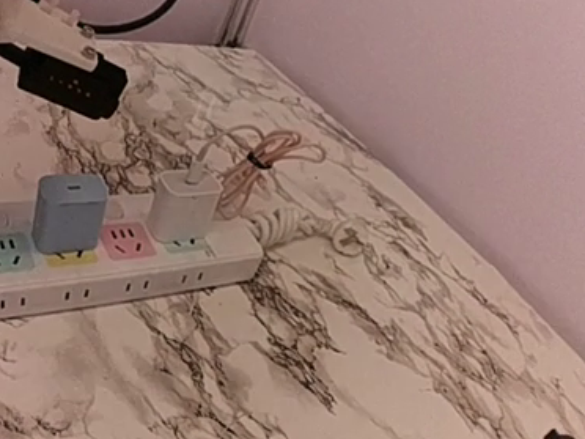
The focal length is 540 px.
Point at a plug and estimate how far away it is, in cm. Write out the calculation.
Location: (184, 202)
Edges: (176, 240), (192, 168)
Span in the image = sqrt((192 - 176)**2 + (240 - 168)**2) = 74 px
True span ~ 5.1 cm
Distance = focal length * true span / span in the image = 540 * 5.1 / 74 = 37.2 cm
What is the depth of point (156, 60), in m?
0.673
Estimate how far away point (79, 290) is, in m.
0.319
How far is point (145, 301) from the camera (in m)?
0.360
